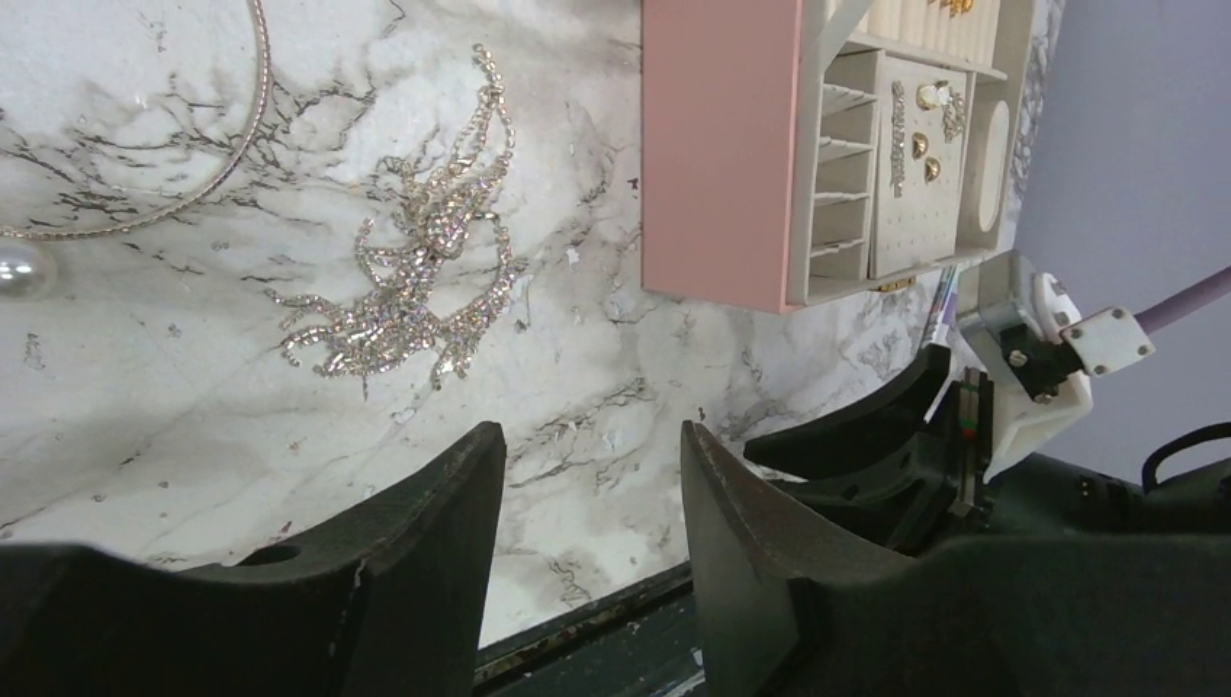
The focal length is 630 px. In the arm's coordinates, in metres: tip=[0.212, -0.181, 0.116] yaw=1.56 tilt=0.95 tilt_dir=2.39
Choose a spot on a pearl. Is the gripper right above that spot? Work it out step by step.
Pearl: at (28, 262)
Where the gripper would land: (395, 359)
Error right in the picture ≈ -0.090 m
Error up in the picture ≈ 0.040 m
Picture right, in the arm's axes = (cos(yaw), sin(yaw)) = (cos(1.56), sin(1.56)) = (0.011, 1.000)
Picture up, in the arm's axes = (-sin(yaw), cos(yaw)) = (-1.000, 0.011)
Move = error right × picture right + error up × picture up = -0.090 × (0.011, 1.000) + 0.040 × (-1.000, 0.011) = (-0.041, -0.090) m
Target = tip + move = (0.212, -0.181) + (-0.041, -0.090) = (0.171, -0.271) m
Distance to move = √((-0.041)² + (-0.090)²) = 0.099 m
Lined up (within 0.02 m)? 0.099 ≥ 0.02, so no
